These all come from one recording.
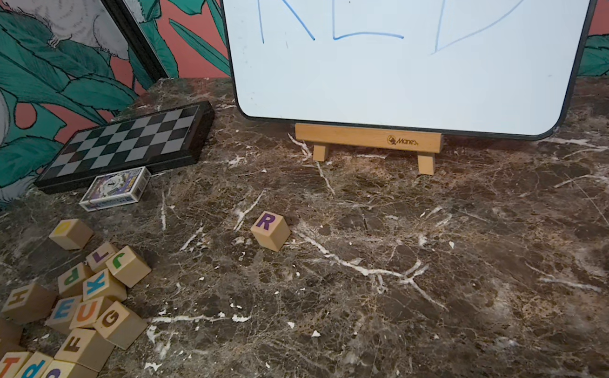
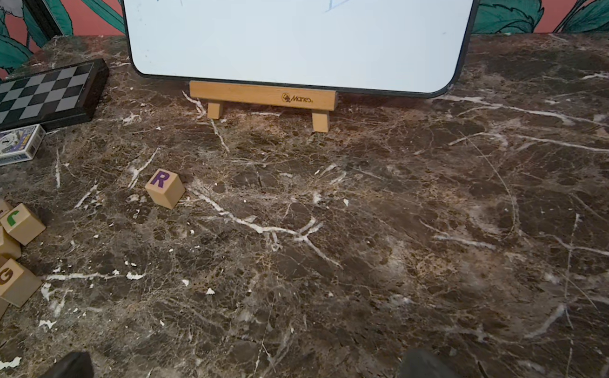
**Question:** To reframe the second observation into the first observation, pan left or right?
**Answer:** Left

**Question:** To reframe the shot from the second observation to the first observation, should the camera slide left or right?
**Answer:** Left

